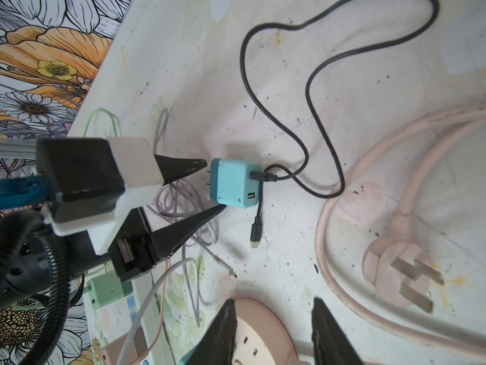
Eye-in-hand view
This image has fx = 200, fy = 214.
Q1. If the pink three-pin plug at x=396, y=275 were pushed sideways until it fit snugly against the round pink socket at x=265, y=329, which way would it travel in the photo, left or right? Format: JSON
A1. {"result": "left"}

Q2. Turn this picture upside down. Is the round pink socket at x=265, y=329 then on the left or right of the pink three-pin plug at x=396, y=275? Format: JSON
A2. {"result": "right"}

